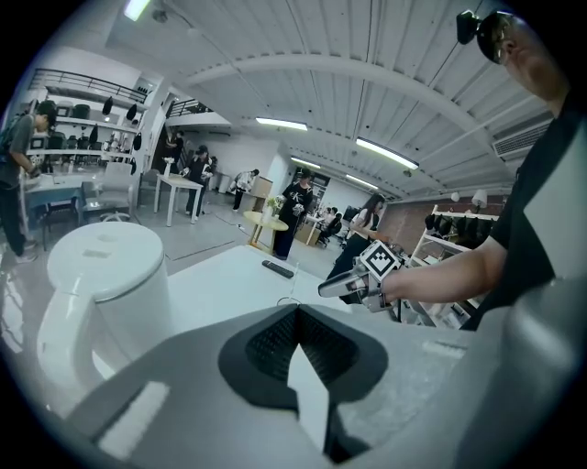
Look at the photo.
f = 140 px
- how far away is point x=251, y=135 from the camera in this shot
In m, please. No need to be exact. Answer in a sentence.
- Looking through the camera, point x=251, y=135 is about 4.1 m away.
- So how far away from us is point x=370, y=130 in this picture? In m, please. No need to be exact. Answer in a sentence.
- The distance between the lens and point x=370, y=130 is 2.0 m.
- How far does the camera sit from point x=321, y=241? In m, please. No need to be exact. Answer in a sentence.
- The depth of point x=321, y=241 is 4.4 m.
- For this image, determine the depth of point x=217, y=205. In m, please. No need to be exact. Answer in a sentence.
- Point x=217, y=205 is at a depth of 4.0 m.
